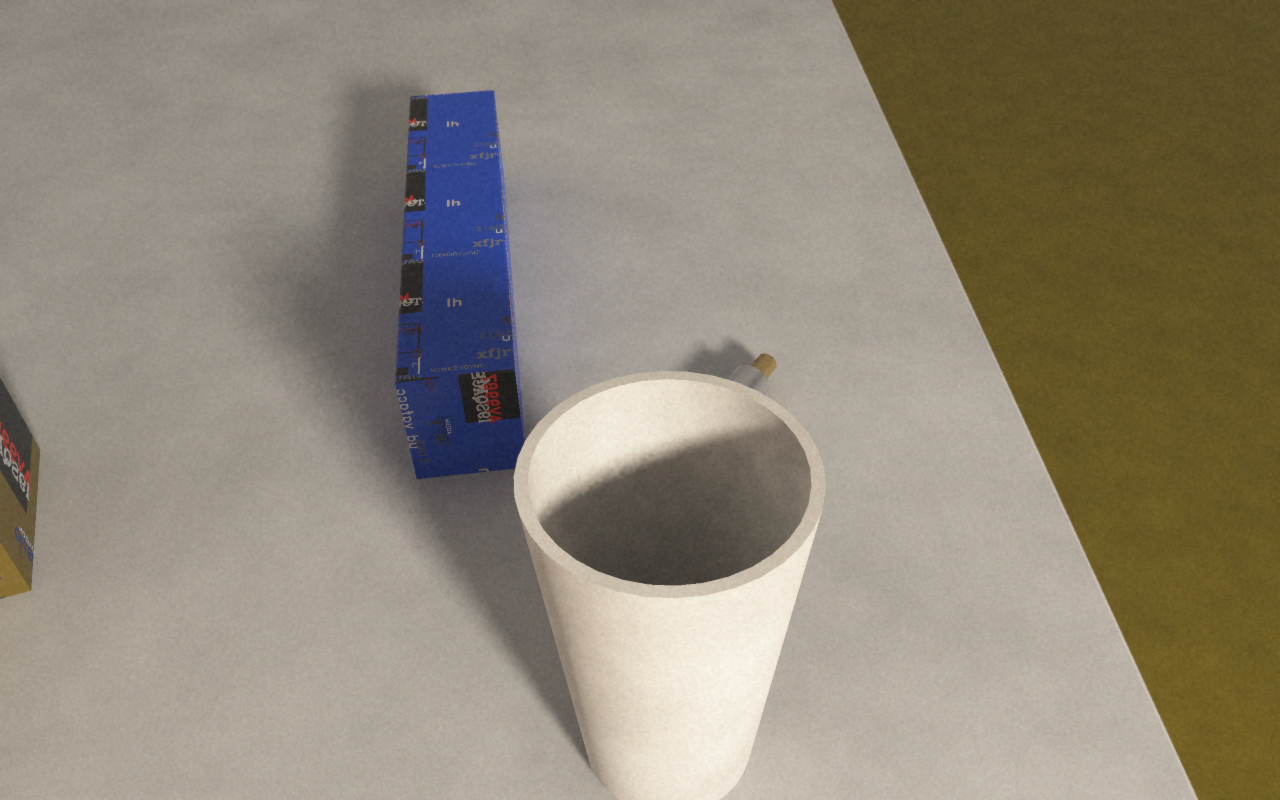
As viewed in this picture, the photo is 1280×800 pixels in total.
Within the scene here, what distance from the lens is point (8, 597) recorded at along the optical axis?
339 mm

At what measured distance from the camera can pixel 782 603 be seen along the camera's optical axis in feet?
0.738

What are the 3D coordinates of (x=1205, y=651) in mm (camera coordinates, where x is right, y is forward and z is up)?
(683, 1293, -304)

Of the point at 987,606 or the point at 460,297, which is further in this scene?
the point at 460,297

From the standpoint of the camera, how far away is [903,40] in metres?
2.576

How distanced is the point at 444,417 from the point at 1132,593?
4.067 feet

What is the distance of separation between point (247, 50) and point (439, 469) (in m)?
0.389

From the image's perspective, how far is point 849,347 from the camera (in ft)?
1.392

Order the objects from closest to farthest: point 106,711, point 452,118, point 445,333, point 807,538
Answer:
point 807,538, point 106,711, point 445,333, point 452,118

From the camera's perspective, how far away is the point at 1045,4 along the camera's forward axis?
272.0cm

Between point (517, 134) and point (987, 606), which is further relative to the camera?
point (517, 134)

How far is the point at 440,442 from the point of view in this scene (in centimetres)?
36.4

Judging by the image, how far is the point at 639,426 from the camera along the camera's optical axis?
0.258 meters

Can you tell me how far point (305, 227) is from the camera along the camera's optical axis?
1.622 feet

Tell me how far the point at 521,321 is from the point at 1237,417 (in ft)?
4.878

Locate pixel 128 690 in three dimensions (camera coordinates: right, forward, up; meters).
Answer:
(-0.150, 0.314, -0.085)

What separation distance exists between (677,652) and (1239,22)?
9.764 ft
